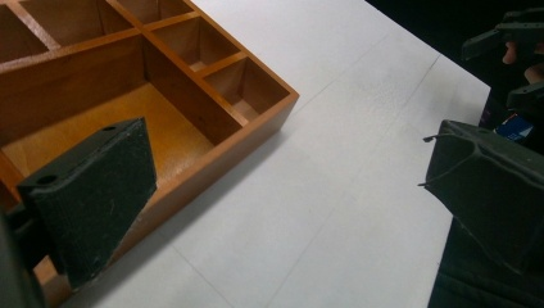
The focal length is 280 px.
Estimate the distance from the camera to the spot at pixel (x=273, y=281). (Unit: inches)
Approx. 8.0 inches.
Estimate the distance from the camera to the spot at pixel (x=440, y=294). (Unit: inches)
Approx. 9.5 inches.
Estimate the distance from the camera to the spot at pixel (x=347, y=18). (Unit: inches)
Approx. 18.5 inches.
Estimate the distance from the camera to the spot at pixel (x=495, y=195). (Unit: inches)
Approx. 2.6 inches.
